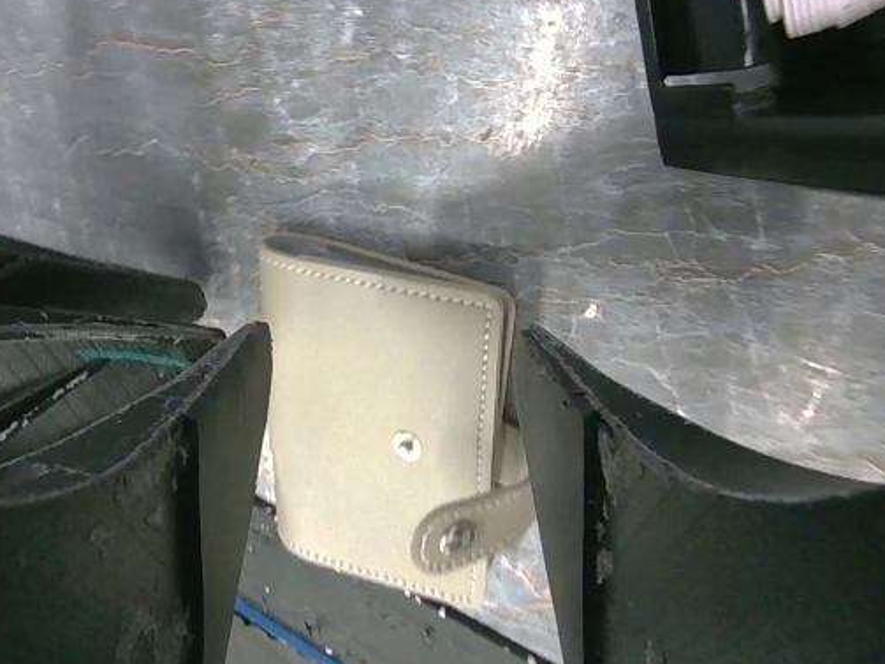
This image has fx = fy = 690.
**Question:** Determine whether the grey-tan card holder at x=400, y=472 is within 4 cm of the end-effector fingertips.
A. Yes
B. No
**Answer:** B.

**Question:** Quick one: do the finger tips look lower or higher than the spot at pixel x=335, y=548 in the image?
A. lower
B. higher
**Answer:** B.

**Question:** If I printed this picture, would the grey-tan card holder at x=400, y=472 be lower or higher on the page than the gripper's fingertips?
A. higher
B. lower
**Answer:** B.

